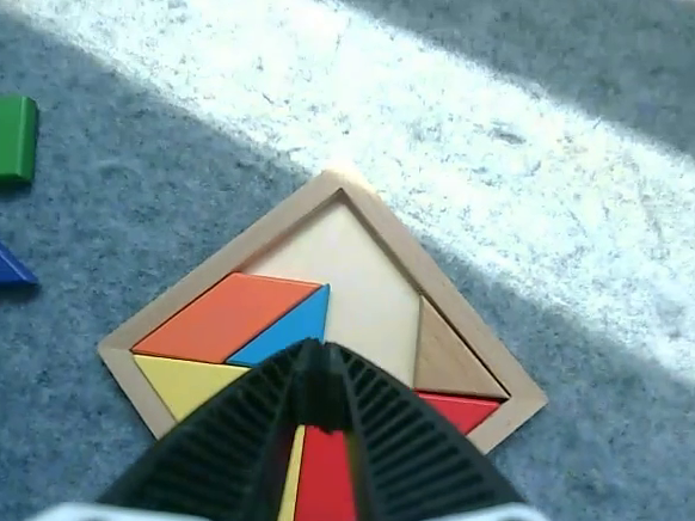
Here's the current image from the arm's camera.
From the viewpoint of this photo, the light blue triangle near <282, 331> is 20 cm away.
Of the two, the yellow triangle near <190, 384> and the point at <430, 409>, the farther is the yellow triangle near <190, 384>.
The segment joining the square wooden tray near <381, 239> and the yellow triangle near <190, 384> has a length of 9 cm.
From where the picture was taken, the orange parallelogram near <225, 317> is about 21 cm away.
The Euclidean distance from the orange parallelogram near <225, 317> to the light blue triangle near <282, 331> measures 2 cm.
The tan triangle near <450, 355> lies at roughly 20 cm from the camera.
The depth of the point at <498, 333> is 21 cm.
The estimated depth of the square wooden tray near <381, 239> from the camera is 21 cm.
